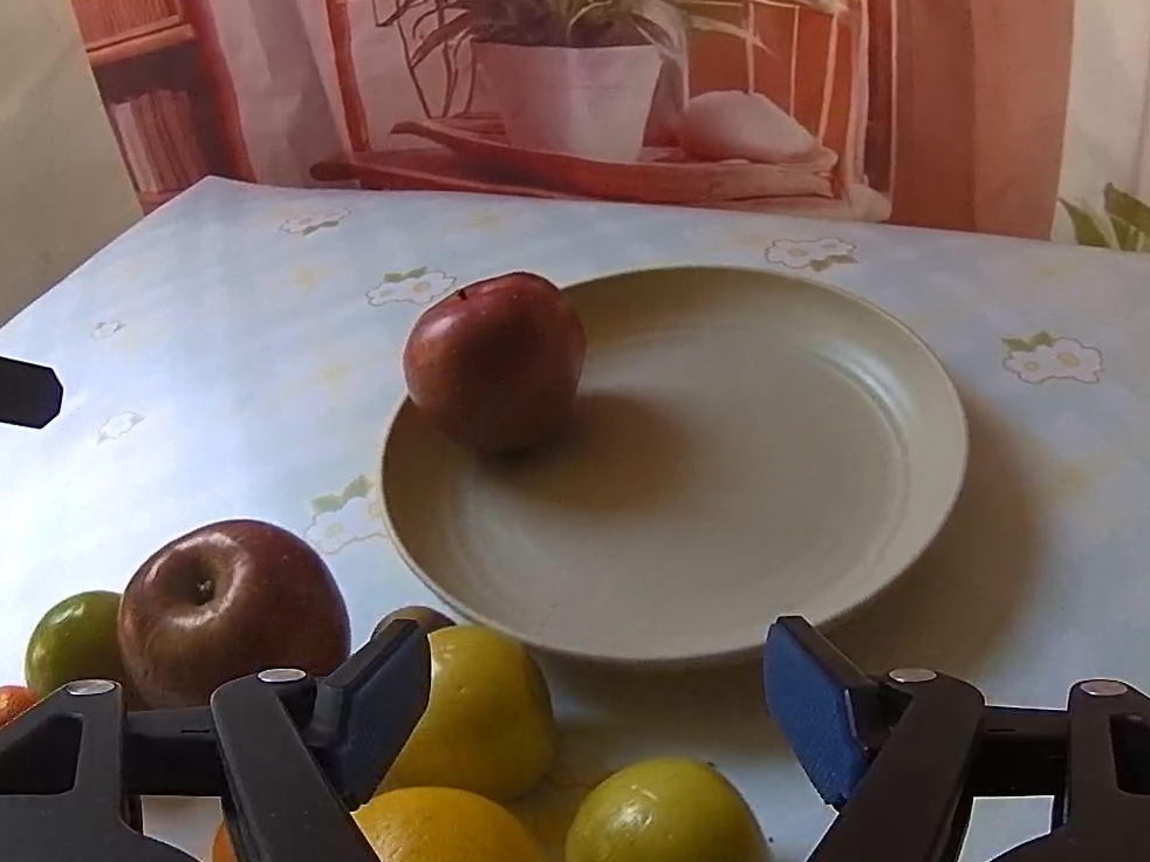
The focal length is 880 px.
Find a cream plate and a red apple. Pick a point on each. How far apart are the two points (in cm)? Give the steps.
Cream plate: pixel (762, 447), depth ≈ 30.2 cm
Red apple: pixel (495, 357), depth ≈ 28.9 cm
Difference in the image plane ≈ 9.6 cm
Depth difference = 30.2 − 28.9 = 1.3 cm
Total distance = √(difference in the image plane² + depth difference²) = √(9.6² + 1.3²) = 9.7 cm
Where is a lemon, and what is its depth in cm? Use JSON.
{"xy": [424, 833], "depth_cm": 16.0}
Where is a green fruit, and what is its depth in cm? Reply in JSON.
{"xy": [73, 643], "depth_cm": 22.4}
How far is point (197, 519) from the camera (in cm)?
31.9
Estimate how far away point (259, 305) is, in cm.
44.7
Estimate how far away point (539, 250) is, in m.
0.452
